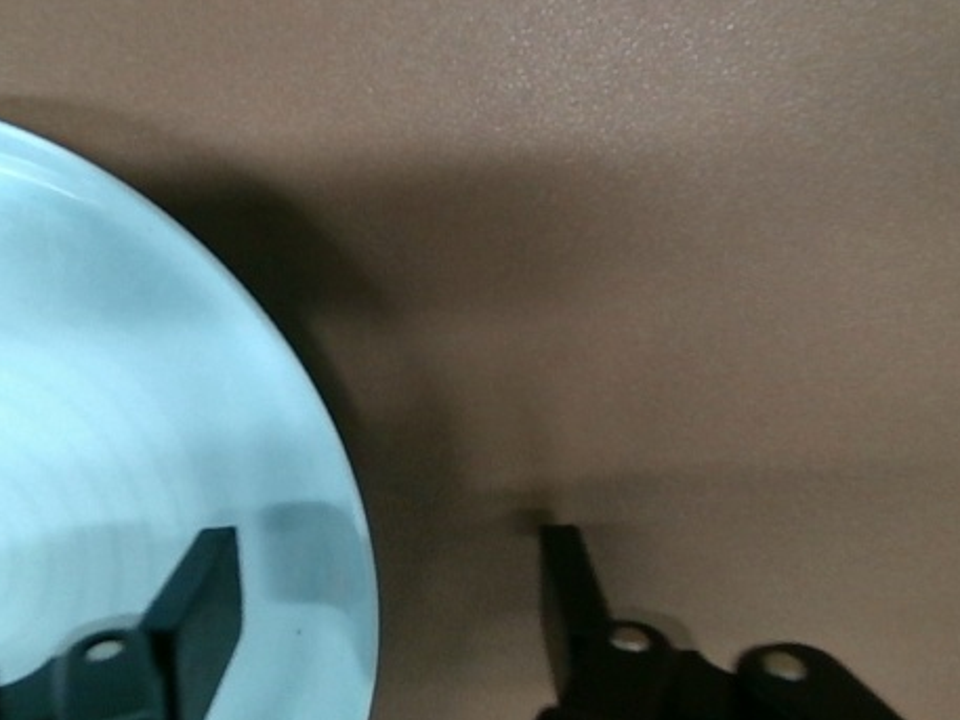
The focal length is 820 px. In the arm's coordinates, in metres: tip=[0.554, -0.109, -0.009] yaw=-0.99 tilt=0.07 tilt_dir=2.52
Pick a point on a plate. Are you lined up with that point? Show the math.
Plate: at (17, 433)
Going straight down, the gripper lands at: (388, 563)
Offset right in the picture ≈ -0.073 m
Offset up in the picture ≈ 0.029 m
Picture right, in the arm's axes = (cos(yaw), sin(yaw)) = (cos(-0.99), sin(-0.99)) = (0.549, -0.836)
Picture up, in the arm's axes = (-sin(yaw), cos(yaw)) = (0.836, 0.549)
Move = offset right · picture right + offset up · picture up = -0.073 · (0.549, -0.836) + 0.029 · (0.836, 0.549) = (-0.016, 0.077) m
New position = tip + move = (0.554, -0.109) + (-0.016, 0.077) = (0.538, -0.032) m
Length of the move = √((-0.016)² + 0.077²) = 0.079 m
Lined up (within 0.02 m)? 0.079 ≥ 0.02, so no
